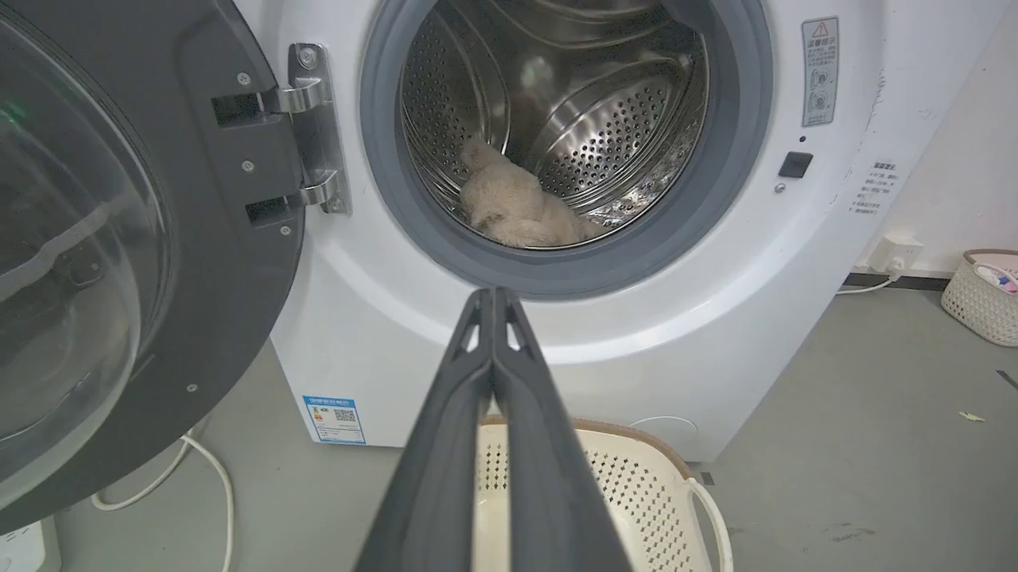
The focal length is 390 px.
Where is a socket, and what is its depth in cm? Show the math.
Pixel: (895, 247)
Endpoints: (883, 273), (907, 235)
Size in the image = sqrt((907 - 883)^2 + (273 - 235)^2) = 45 px
Physical size ≈ 10.9 cm
Depth = focal length * physical size / size in the image = 390 * 10.9 / 45 = 94.5 cm
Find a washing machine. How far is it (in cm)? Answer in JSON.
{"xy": [235, 173], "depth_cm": 26.8}
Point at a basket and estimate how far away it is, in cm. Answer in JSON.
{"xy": [648, 485], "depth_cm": 49.2}
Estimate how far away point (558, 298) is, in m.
0.43
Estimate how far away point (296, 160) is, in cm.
29.7
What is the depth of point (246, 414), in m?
0.64
